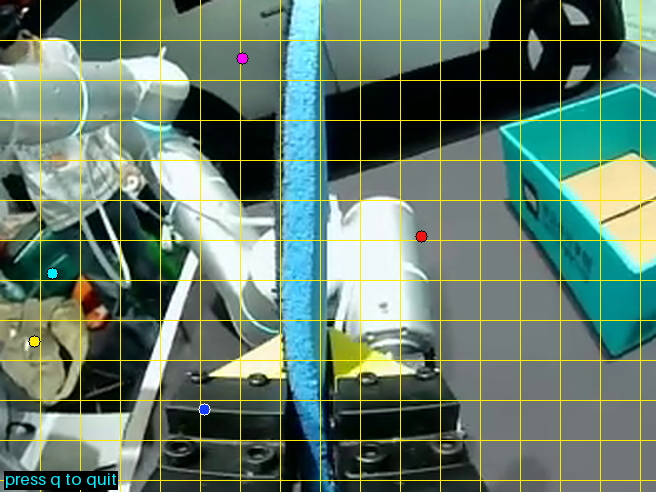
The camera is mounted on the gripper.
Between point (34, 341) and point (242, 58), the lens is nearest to point (34, 341).
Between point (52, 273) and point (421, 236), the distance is 7.5 feet.
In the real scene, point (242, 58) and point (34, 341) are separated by 6.4 feet, point to point.
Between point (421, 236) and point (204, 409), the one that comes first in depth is point (204, 409).
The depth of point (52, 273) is 7.0 feet.
